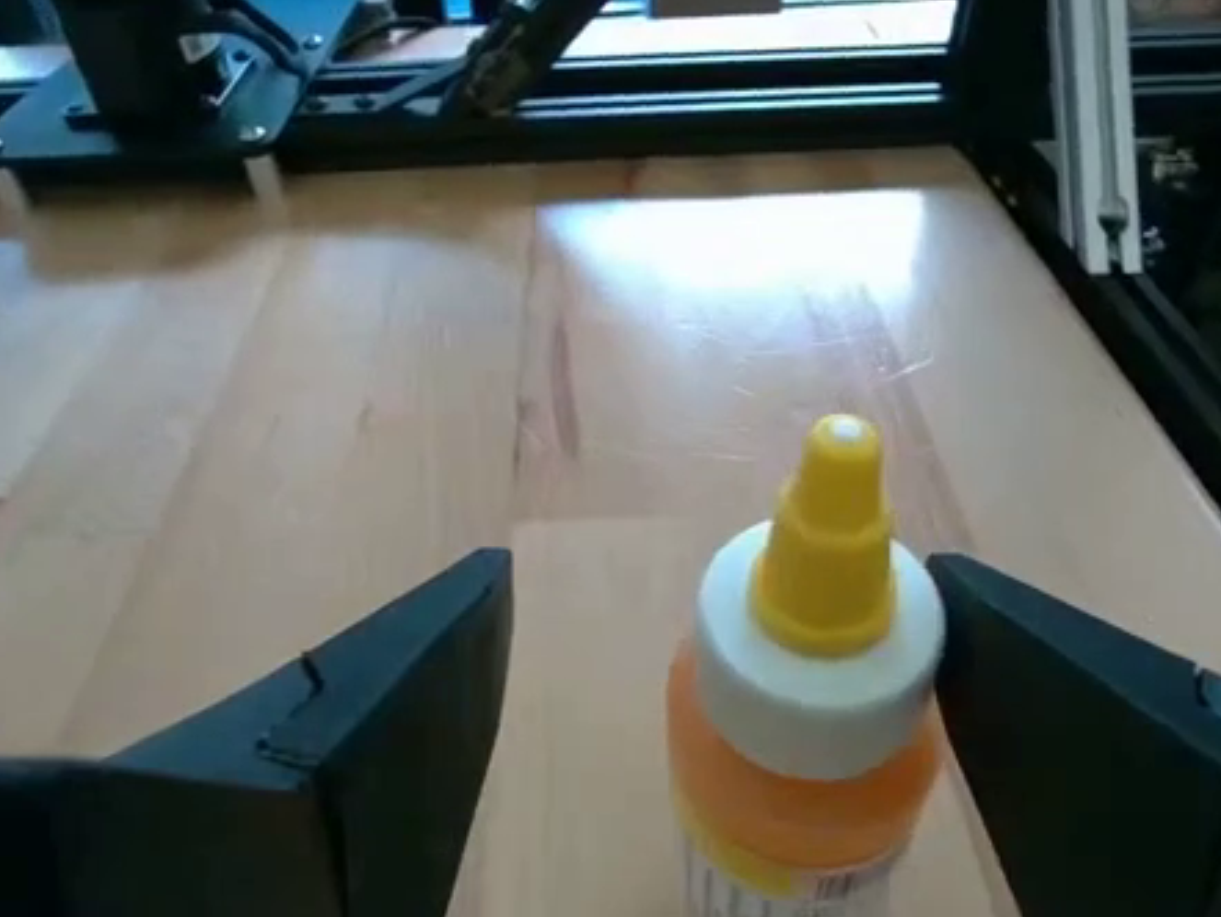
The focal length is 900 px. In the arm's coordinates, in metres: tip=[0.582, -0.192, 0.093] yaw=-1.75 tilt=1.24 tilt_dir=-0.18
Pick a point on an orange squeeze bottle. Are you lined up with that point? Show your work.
Orange squeeze bottle: at (816, 675)
Spot straight below the gripper: (715, 590)
Offset right in the image ≈ 0.008 m
Offset up in the image ≈ -0.018 m
Image right, in the arm's axes = (cos(yaw), sin(yaw)) = (cos(-1.75), sin(-1.75)) = (-0.178, -0.984)
Image up, in the arm's axes = (-sin(yaw), cos(yaw)) = (0.984, -0.178)
Move = offset right × image right + offset up × image up = 0.008 × (-0.178, -0.984) + (-0.018) × (0.984, -0.178) = (-0.019, -0.005) m
New position = tip + move = (0.582, -0.192) + (-0.019, -0.005) = (0.563, -0.197) m
Distance to move = √((-0.019)² + (-0.005)²) = 0.01965 m
Lined up (within 0.02 m)? 0.01965 < 0.02, so yes
